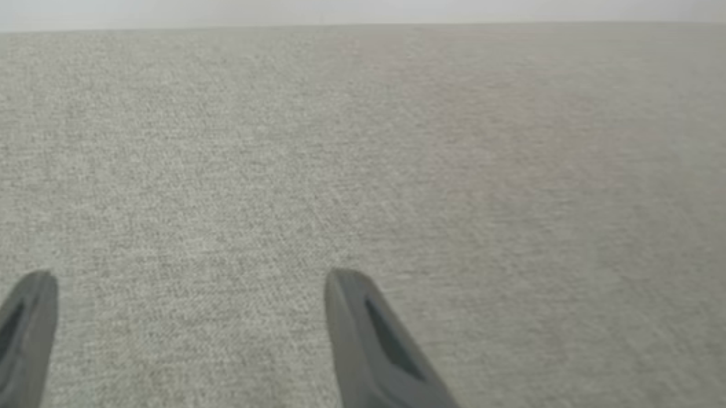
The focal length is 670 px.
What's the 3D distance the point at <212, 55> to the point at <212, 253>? 13.9 cm.
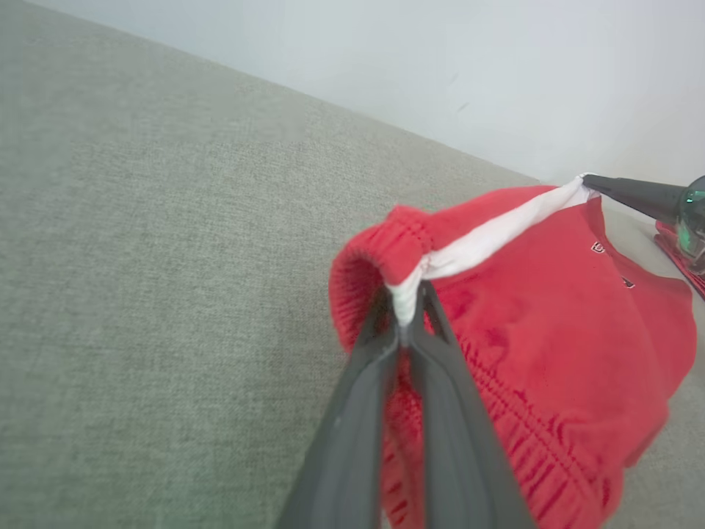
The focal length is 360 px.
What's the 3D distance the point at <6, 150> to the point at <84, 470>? 13.9 cm.
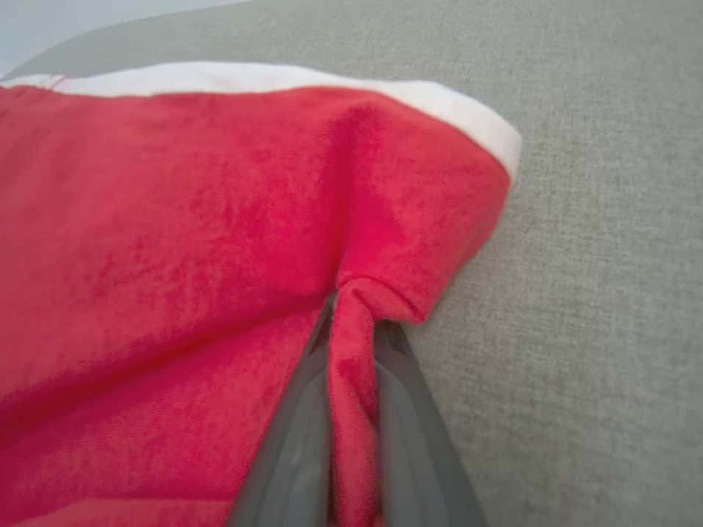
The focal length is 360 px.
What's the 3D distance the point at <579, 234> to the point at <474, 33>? 12.8 cm.
